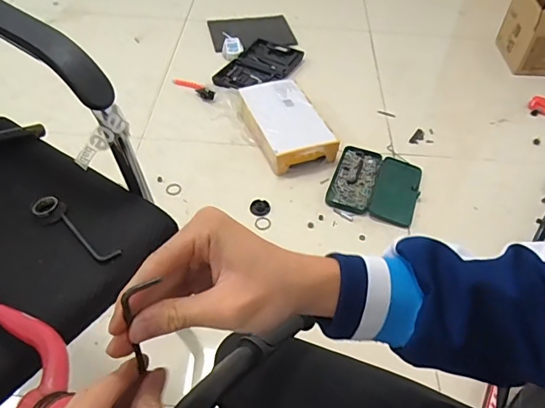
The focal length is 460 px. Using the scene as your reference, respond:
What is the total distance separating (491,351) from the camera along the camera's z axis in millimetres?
309

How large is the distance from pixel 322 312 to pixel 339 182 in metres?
1.033

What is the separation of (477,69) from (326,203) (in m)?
0.967

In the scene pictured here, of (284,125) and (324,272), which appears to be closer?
(324,272)

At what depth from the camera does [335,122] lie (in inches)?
56.42

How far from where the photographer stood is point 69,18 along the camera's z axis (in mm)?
1831

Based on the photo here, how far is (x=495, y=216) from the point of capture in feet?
4.189

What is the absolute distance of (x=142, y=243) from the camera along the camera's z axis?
0.597 metres

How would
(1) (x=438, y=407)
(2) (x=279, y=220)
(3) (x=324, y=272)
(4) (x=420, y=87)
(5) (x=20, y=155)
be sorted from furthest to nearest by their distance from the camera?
(4) (x=420, y=87)
(2) (x=279, y=220)
(5) (x=20, y=155)
(1) (x=438, y=407)
(3) (x=324, y=272)

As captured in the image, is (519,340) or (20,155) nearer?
(519,340)

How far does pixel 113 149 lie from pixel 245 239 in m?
0.390

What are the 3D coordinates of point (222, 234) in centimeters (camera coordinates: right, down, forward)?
(-3.1, 1.9, 28.6)

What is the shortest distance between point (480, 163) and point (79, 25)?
1577 millimetres

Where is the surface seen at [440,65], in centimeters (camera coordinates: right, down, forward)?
(64.7, -53.2, 175.1)

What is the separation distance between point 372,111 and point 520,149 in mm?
493

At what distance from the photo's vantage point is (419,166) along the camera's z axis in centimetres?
138.9

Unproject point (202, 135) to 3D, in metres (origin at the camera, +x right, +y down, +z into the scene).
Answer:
(-0.223, -0.217, 1.442)

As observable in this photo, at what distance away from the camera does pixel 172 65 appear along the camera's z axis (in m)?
1.674

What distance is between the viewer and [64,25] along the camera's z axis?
182.5cm

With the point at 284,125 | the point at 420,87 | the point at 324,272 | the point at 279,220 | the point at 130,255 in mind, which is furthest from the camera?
the point at 420,87

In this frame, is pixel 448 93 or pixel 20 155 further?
pixel 448 93

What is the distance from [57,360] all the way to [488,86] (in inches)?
67.67

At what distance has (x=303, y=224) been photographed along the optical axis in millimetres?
1221
